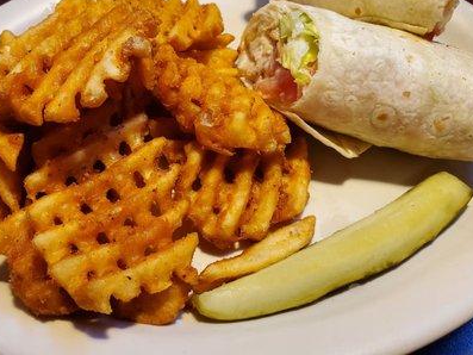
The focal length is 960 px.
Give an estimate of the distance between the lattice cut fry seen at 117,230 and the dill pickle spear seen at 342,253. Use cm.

8.0 cm

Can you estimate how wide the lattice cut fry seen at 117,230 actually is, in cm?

4.5 cm

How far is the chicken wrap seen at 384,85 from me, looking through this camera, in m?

0.371 m

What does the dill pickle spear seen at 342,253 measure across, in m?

0.018 m

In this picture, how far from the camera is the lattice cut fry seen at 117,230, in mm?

324 mm

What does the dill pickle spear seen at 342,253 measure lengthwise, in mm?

103 mm

